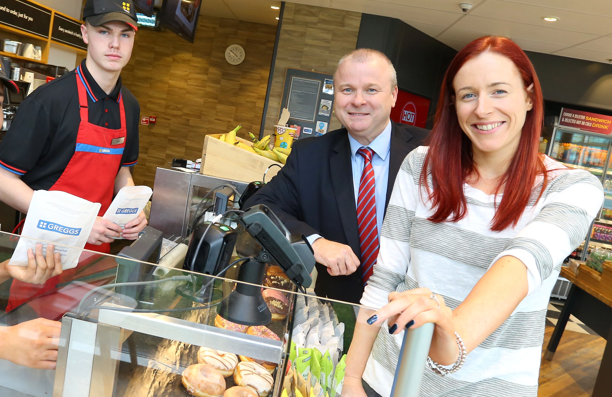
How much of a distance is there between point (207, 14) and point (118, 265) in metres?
8.13

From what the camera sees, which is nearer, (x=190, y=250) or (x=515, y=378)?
(x=515, y=378)

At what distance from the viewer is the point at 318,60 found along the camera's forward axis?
653cm

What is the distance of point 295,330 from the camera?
38.0 inches

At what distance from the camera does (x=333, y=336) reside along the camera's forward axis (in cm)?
97

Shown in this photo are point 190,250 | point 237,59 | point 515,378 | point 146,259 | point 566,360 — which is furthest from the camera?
point 237,59

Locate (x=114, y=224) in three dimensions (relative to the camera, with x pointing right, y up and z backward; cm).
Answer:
(-61, -8, -172)

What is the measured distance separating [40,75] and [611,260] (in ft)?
17.0

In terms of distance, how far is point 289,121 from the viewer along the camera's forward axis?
21.7ft

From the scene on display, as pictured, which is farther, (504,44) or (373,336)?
(504,44)

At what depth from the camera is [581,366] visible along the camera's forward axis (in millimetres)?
4814

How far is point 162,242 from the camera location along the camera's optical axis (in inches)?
81.8

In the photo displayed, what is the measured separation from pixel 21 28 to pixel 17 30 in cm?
6

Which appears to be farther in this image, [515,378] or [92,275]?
[515,378]

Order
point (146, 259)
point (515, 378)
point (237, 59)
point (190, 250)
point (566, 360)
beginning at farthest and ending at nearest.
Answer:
point (237, 59) > point (566, 360) > point (146, 259) > point (190, 250) > point (515, 378)

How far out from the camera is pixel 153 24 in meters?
5.67

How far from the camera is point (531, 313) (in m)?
1.10

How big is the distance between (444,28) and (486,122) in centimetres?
578

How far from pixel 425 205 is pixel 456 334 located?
18.4 inches

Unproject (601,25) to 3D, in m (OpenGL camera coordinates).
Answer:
(2.70, 1.58, -5.47)

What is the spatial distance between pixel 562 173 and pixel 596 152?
701 cm

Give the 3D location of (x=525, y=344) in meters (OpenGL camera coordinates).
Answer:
(0.41, -0.28, -1.11)

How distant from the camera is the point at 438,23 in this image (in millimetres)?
6340
